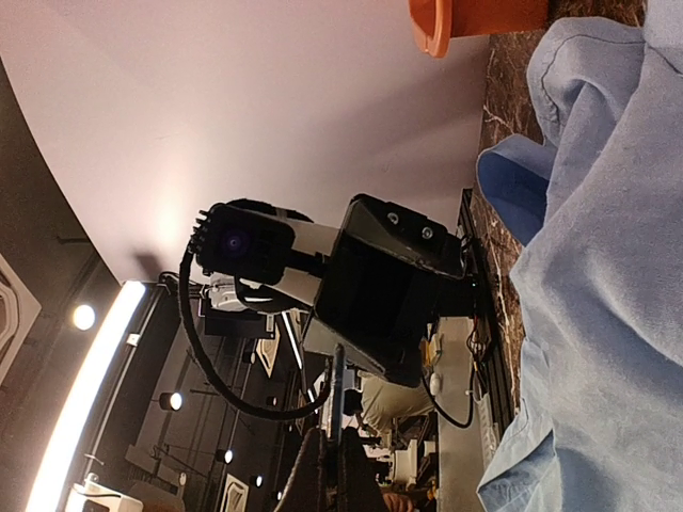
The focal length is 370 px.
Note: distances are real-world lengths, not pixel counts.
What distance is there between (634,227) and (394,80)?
51.8 cm

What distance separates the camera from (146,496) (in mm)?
2612

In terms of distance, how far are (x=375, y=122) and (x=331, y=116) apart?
7.3 cm

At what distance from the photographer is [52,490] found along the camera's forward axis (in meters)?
0.471

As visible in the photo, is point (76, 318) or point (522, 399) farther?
point (76, 318)

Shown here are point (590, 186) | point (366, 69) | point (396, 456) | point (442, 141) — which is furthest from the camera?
point (396, 456)

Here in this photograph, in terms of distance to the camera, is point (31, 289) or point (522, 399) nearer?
point (522, 399)

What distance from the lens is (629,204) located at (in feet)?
0.234

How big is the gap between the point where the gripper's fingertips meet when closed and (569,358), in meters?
0.076

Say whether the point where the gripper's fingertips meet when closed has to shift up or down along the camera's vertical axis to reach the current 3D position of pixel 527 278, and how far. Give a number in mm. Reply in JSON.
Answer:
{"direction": "up", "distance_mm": 46}

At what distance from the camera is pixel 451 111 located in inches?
21.16

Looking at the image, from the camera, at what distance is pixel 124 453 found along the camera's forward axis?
2598 mm

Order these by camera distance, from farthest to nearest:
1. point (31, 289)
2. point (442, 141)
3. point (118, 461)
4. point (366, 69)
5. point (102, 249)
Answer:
point (118, 461) → point (31, 289) → point (102, 249) → point (442, 141) → point (366, 69)

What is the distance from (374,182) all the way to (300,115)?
7.23 inches

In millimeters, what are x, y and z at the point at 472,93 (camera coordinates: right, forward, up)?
(220, 506, 256)

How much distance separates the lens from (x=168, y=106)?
57.6 cm

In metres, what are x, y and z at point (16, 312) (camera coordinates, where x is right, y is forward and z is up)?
(-1.714, 1.463, -0.298)

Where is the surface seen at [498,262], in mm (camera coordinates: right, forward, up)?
(215, 440, -8)

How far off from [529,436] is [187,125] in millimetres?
680

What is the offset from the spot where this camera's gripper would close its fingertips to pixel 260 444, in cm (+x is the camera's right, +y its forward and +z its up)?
(-104.8, 477.1, -271.1)

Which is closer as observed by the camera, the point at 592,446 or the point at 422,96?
the point at 592,446

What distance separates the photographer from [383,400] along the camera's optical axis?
2693 mm

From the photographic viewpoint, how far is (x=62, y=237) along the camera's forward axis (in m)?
2.540

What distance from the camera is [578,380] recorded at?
0.095 m

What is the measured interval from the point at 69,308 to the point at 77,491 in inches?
88.08

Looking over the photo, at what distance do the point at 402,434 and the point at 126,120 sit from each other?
304.6 centimetres

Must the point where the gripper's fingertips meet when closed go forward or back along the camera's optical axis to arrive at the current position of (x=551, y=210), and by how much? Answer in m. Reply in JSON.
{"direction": "forward", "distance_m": 0.023}
